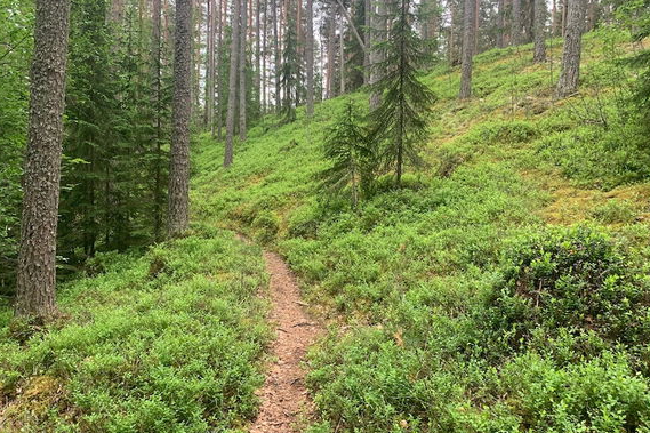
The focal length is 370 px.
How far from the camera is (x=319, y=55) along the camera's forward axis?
164ft

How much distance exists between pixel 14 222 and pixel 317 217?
771cm

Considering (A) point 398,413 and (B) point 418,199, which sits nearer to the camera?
(A) point 398,413

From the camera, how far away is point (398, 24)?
10476mm

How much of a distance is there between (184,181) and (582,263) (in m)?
10.3

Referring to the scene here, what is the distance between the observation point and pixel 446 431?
364cm

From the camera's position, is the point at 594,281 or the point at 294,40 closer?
the point at 594,281

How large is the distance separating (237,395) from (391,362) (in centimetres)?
205

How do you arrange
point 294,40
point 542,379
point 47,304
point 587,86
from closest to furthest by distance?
point 542,379 → point 47,304 → point 587,86 → point 294,40

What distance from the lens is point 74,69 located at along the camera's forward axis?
11066 millimetres

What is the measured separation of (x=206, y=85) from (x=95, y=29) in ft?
108

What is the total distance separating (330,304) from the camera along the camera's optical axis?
7.96 metres

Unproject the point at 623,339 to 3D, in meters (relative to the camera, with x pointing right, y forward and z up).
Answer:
(3.17, 3.91, -1.31)

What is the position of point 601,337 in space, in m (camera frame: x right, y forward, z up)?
(3.01, 4.01, -1.32)

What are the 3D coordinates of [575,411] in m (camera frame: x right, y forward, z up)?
(2.20, 3.26, -1.71)

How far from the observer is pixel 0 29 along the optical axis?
810cm

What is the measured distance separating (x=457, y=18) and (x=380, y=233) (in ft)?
101

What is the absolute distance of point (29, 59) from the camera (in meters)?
8.98

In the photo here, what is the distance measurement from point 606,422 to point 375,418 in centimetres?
211

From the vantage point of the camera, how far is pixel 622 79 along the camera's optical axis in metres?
11.1

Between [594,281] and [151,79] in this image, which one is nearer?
[594,281]

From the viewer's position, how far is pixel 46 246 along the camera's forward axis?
6.50m

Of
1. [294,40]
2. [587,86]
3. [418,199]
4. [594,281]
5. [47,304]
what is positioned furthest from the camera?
[294,40]
